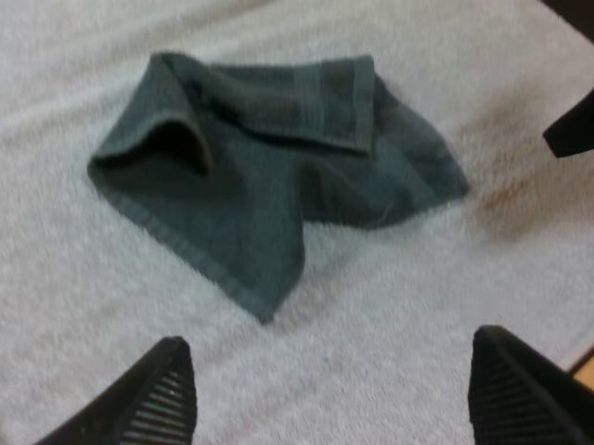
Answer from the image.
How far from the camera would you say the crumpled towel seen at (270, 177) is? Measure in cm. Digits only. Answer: 43.3
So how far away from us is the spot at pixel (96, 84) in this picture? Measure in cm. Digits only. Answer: 45.2
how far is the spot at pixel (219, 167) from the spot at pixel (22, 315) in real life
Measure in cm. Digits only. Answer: 16.8
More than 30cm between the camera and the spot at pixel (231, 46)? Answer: Yes.
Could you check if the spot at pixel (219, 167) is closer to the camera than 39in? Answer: Yes.
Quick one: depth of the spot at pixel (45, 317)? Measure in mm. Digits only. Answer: 344
